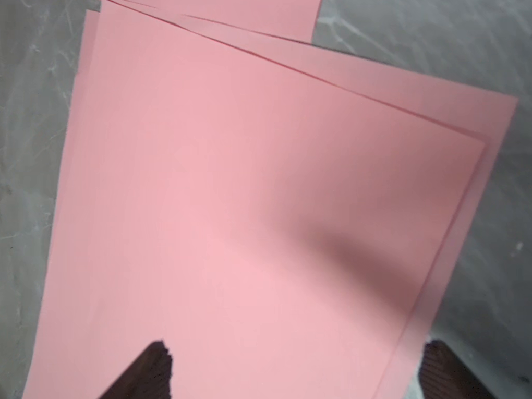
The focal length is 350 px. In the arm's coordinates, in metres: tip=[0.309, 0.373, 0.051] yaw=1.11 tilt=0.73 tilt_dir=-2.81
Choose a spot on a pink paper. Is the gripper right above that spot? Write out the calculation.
Pink paper: pixel (260, 197)
Spot straight below the gripper: (351, 315)
Gap right in the picture ≈ -0.041 m
Gap up in the picture ≈ 0.038 m
Picture right, in the arm's axes = (cos(yaw), sin(yaw)) = (cos(1.11), sin(1.11)) = (0.445, 0.896)
Picture up, in the arm's axes = (-sin(yaw), cos(yaw)) = (-0.896, 0.445)
Move = gap right × picture right + gap up × picture up = -0.041 × (0.445, 0.896) + 0.038 × (-0.896, 0.445) = (-0.052, -0.020) m
Goal = tip + move = (0.309, 0.373) + (-0.052, -0.020) = (0.257, 0.353) m
Distance to move = √((-0.052)² + (-0.020)²) = 0.056 m
Lined up (within 0.02 m)? 0.056 ≥ 0.02, so no
